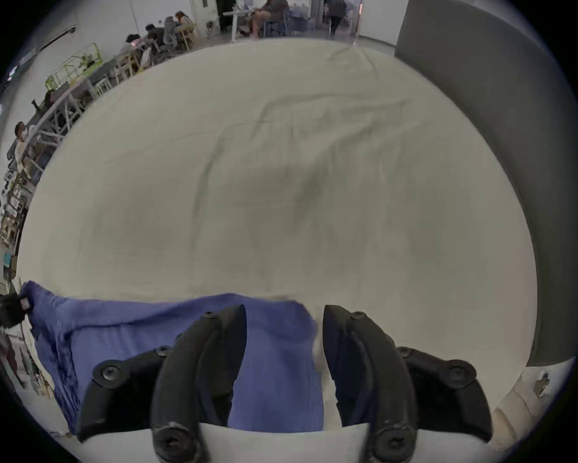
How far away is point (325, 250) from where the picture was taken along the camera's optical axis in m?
0.165

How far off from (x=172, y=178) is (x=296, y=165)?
15.8 centimetres

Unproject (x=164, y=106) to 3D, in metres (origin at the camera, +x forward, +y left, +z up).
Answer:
(0.270, 0.275, 0.279)

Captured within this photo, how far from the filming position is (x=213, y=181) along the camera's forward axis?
0.623 ft

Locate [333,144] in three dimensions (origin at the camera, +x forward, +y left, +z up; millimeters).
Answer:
(216, -59, 115)

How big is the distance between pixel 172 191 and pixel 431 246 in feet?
1.052

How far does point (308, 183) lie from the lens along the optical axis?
0.625ft

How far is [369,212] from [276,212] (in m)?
0.098

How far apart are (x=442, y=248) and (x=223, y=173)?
0.939 feet

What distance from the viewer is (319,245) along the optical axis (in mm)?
166

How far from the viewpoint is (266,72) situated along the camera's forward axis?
1.031 ft

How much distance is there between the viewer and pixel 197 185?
7.40 inches

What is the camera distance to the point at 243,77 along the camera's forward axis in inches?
12.00

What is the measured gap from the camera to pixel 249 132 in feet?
0.727

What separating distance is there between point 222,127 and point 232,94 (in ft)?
0.389

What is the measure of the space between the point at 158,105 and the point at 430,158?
0.571 metres

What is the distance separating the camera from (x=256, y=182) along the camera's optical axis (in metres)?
0.190

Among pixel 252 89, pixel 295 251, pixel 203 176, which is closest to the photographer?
pixel 295 251

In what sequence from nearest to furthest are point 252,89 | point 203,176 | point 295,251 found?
point 295,251, point 203,176, point 252,89

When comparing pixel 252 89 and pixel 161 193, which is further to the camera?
pixel 252 89

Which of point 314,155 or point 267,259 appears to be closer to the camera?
point 267,259

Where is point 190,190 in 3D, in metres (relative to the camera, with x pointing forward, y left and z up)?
(0.185, 0.115, 0.047)
